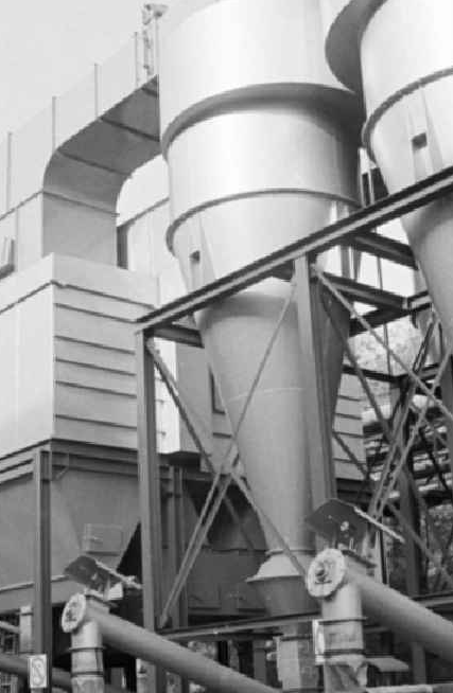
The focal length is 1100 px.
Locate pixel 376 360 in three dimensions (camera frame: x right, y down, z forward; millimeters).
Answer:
(3192, 313, 23563)

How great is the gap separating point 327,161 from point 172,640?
5.39m

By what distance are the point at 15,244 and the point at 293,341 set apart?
7.09m

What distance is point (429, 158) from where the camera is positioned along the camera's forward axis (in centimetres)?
1015

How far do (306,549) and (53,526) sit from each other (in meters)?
4.46

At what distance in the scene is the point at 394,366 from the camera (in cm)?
2233

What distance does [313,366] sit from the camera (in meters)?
10.2

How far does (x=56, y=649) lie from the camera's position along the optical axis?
17.4 m

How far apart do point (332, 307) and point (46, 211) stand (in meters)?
7.00

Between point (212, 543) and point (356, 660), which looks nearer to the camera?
point (356, 660)

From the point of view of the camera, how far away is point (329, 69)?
1193cm

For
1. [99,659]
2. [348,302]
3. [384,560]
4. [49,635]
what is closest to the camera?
[99,659]

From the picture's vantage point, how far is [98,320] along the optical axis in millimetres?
15291

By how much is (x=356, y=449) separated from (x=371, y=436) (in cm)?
297

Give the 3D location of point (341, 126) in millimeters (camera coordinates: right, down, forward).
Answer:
(1265, -2430, 12377)

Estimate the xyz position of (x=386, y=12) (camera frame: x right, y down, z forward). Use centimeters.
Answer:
(150, -314, 1059)

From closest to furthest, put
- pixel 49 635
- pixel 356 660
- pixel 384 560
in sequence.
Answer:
pixel 356 660 < pixel 49 635 < pixel 384 560

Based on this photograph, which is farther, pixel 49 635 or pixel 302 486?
pixel 49 635

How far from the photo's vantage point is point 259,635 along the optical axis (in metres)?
12.5

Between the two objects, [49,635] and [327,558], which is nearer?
[327,558]

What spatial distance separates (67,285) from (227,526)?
4.27 metres

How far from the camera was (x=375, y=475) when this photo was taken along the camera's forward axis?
19.6 meters

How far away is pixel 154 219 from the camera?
64.6ft
